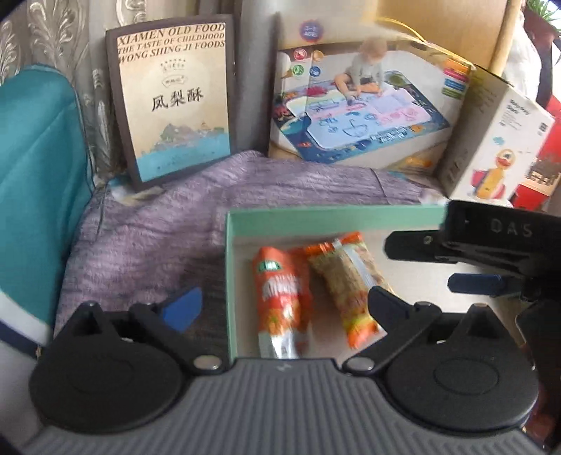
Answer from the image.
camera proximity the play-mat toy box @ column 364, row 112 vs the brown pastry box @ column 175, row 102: The brown pastry box.
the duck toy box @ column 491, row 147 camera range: 11.9 inches.
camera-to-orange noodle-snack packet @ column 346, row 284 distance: 8.9 inches.
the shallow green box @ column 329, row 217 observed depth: 10.7 inches.
